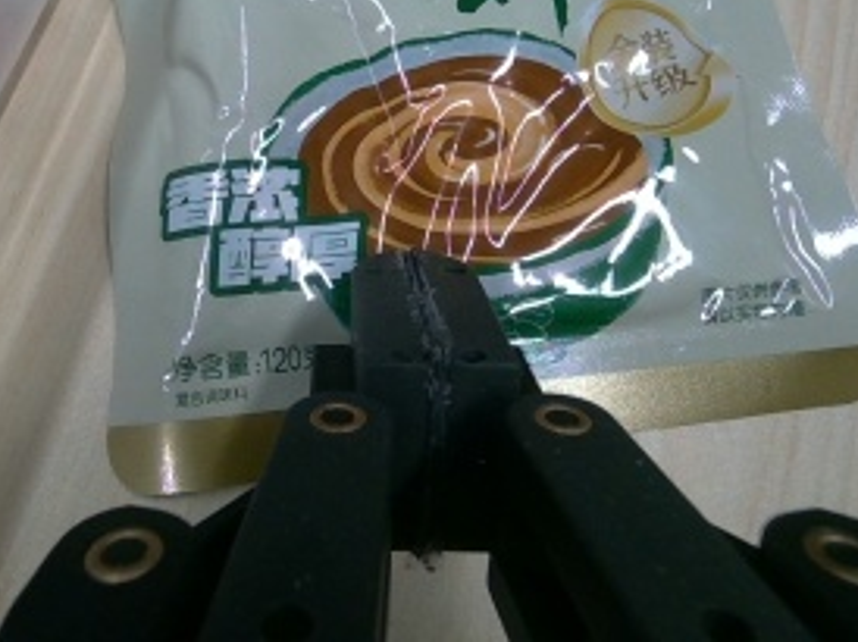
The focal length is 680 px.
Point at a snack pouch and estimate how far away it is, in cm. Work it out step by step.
Position in the image: (471, 73)
Edge pixels: (111, 191), (847, 191)
Size in pixels = 847 − 111 = 736 px
Actual size ≈ 13.6 cm
Distance = focal length × actual size / size in pixels = 680 × 13.6 / 736 = 12.6 cm
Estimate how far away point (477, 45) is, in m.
0.12
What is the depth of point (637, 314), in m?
0.12
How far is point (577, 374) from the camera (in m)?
0.11
